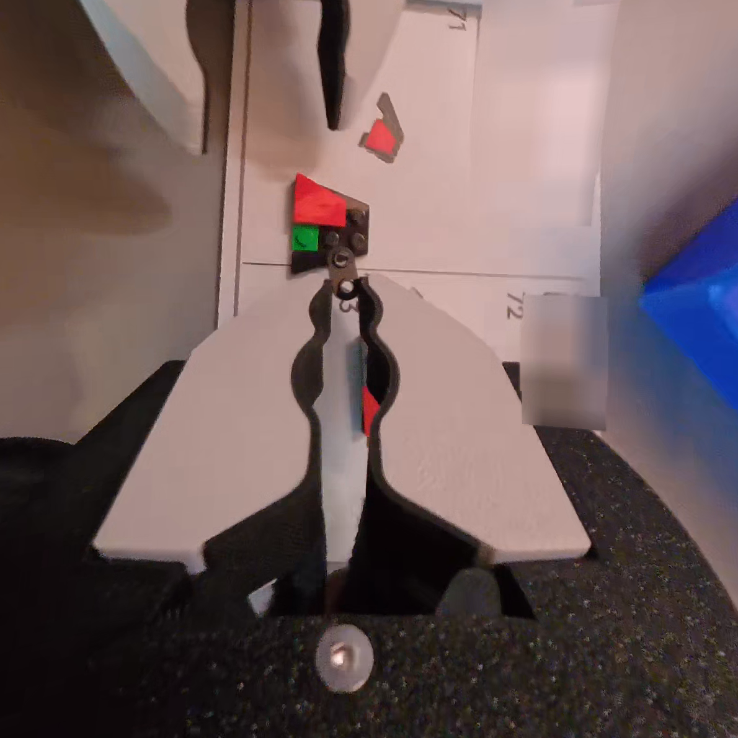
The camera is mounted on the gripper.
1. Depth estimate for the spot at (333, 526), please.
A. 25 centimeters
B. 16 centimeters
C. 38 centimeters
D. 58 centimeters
B
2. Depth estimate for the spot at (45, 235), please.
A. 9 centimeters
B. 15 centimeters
B
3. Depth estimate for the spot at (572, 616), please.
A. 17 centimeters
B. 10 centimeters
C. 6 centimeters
C
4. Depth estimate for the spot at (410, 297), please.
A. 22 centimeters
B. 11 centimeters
B
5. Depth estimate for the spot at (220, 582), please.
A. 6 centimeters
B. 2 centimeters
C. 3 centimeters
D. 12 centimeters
A
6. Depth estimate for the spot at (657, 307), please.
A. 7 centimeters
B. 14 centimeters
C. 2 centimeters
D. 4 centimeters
B
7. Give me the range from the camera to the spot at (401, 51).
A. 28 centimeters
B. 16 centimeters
B
